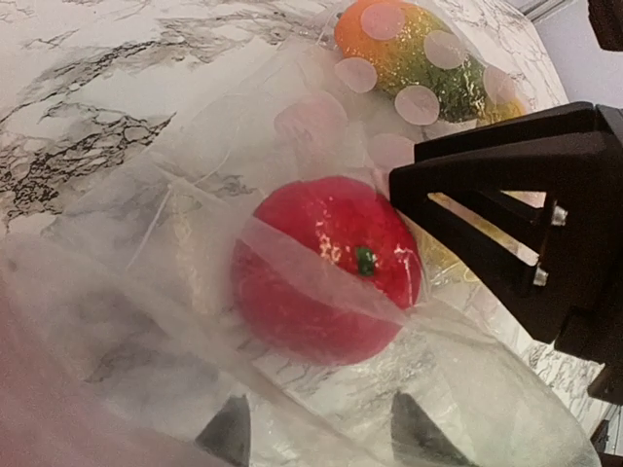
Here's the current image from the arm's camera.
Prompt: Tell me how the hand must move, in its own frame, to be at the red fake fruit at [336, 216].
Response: Right 0.2 in, up 1.9 in and forward 1.7 in

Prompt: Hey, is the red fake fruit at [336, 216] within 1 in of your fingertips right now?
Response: No

